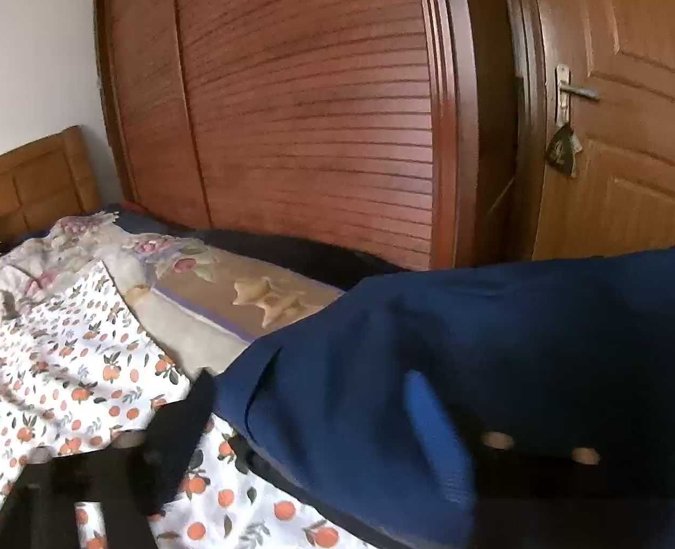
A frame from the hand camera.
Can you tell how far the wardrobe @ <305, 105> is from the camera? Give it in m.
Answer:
0.544 meters.
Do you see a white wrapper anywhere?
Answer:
No.
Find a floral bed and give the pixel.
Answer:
<47, 411>
